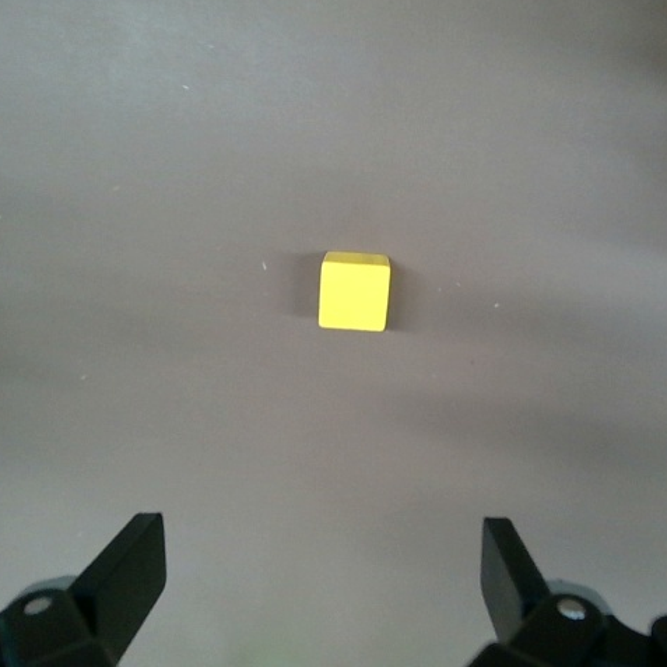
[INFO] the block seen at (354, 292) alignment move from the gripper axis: right: 0.6 cm; up: 6.2 cm
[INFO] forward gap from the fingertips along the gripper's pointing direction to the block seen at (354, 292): 24.0 cm
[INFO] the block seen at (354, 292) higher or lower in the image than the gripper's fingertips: higher
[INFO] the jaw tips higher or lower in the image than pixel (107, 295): lower
